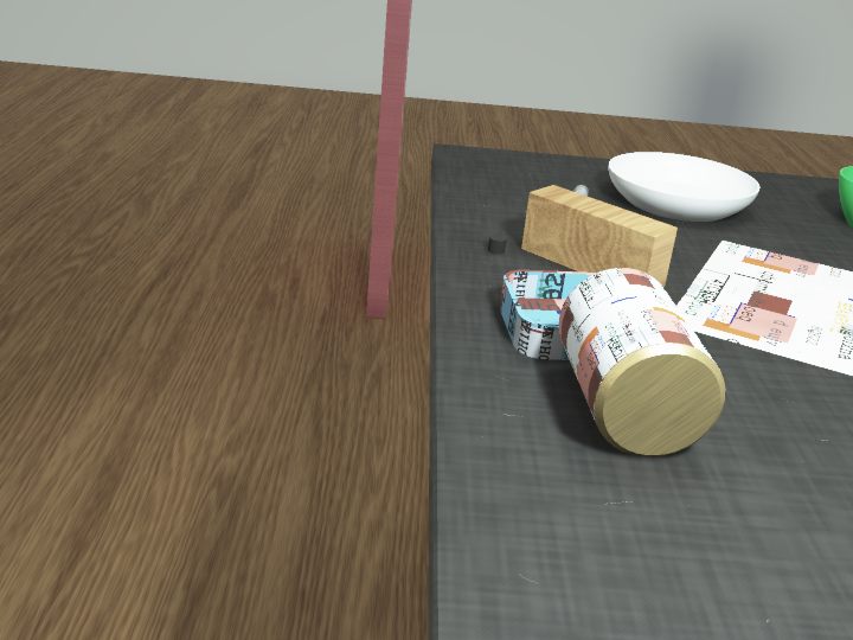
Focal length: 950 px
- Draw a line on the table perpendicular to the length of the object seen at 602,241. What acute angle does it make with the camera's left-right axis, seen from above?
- 50 deg
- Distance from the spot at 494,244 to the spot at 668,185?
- 293 mm
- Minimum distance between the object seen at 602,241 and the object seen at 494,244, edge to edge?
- 16 mm
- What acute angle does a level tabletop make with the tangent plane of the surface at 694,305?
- 0 deg
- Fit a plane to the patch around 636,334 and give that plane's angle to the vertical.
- 65 deg
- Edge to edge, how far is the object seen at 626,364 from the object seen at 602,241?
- 115 mm
